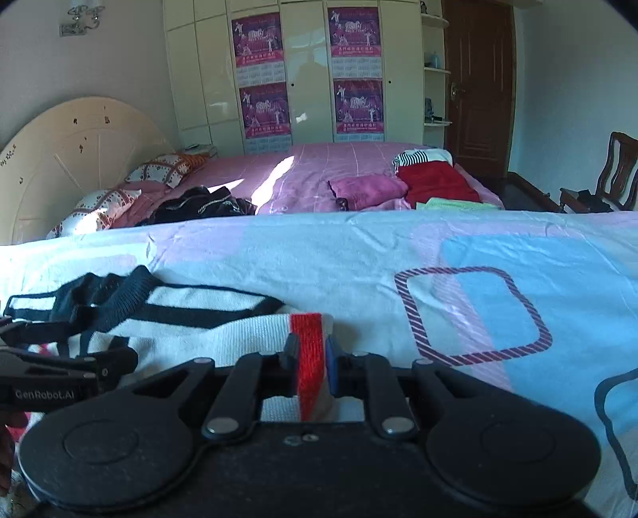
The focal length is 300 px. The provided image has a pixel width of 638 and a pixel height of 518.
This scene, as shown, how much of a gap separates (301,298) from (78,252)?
361mm

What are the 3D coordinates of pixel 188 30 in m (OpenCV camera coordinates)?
(-0.989, -1.923, 1.633)

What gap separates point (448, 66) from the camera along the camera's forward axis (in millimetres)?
2075

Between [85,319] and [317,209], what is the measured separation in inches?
30.80

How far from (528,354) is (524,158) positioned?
324.0cm

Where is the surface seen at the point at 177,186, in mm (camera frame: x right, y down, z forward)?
(-747, -472, 1477)

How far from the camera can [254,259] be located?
11.20 inches

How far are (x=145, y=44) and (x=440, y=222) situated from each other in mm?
2438

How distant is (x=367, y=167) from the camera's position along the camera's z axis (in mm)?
1277

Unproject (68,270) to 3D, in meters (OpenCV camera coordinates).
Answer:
(-0.333, -0.003, 0.306)

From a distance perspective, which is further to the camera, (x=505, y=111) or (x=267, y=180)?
(x=505, y=111)

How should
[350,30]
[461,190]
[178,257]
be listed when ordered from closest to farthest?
[178,257] < [461,190] < [350,30]

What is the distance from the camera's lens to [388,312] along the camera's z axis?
0.216 metres

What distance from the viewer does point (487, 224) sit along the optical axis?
30.5 centimetres

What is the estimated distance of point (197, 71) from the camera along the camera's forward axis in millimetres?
1864

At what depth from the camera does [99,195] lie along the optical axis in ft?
3.384

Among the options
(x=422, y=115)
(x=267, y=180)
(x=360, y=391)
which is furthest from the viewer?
(x=422, y=115)

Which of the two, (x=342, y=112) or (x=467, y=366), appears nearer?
(x=467, y=366)

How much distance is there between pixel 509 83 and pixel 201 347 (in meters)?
3.403

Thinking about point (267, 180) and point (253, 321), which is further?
point (267, 180)

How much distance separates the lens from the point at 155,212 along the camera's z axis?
0.814 meters

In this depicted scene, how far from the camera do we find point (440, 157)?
1.184 m

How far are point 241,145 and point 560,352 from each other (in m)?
2.509
